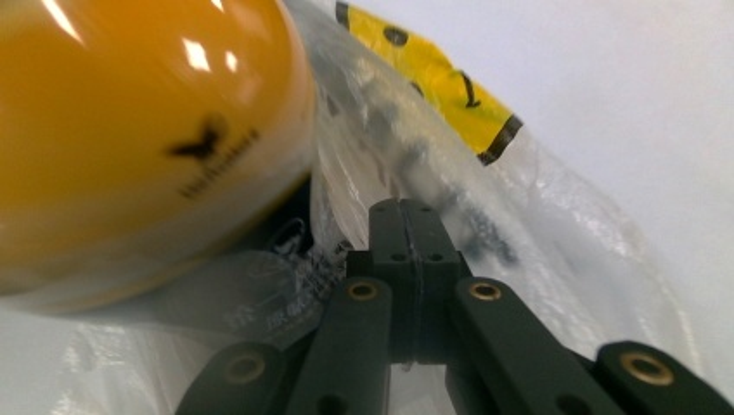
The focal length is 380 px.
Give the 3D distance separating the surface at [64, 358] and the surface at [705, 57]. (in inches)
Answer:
14.0 in
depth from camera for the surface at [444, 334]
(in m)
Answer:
0.077 m
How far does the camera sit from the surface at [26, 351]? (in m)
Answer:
0.161 m
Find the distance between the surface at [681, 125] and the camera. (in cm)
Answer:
18.9 cm
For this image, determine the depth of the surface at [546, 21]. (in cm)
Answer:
24.0 cm
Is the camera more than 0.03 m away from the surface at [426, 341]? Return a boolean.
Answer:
true
